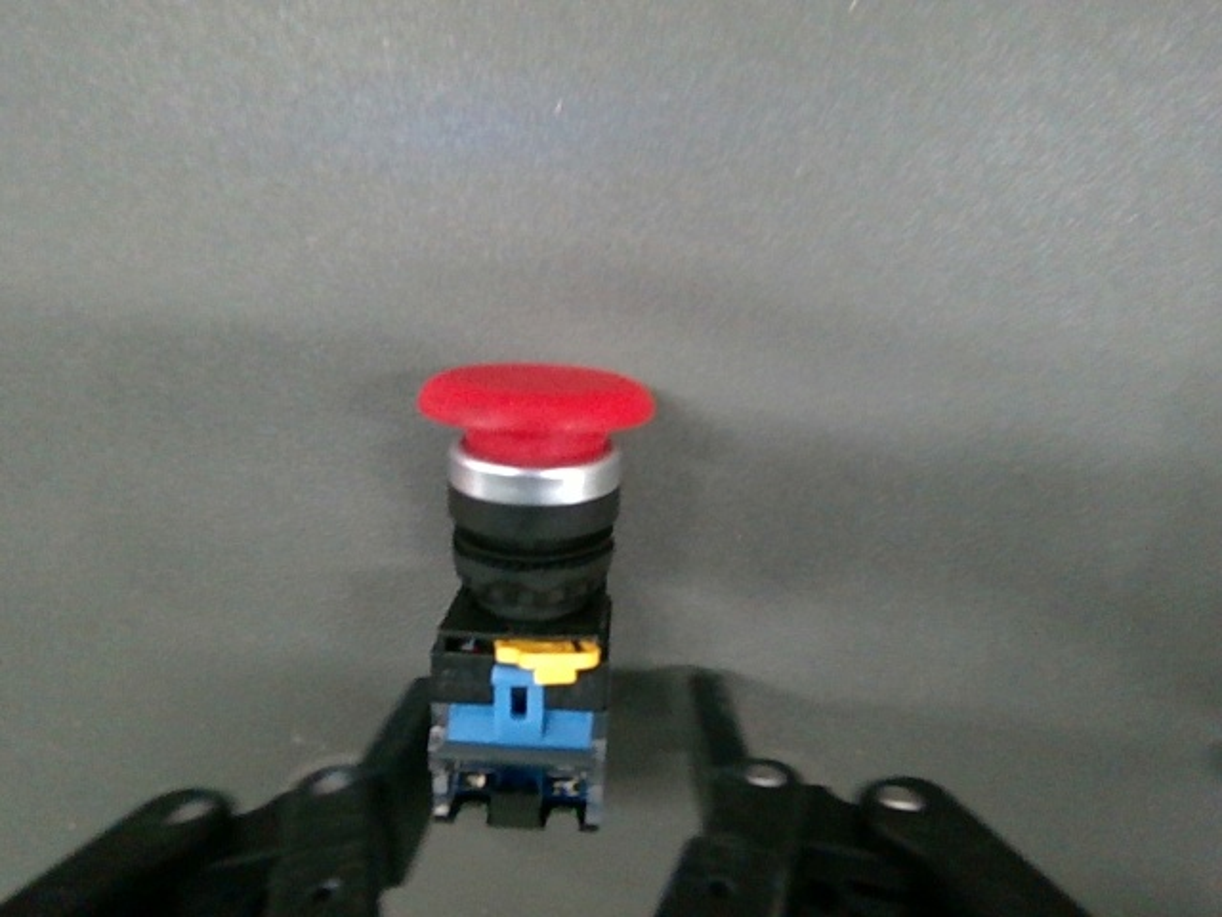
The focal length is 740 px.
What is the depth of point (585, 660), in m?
0.120
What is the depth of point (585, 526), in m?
0.122
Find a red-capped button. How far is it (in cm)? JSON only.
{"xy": [539, 411], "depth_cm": 11.6}
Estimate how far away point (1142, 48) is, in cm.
12.6
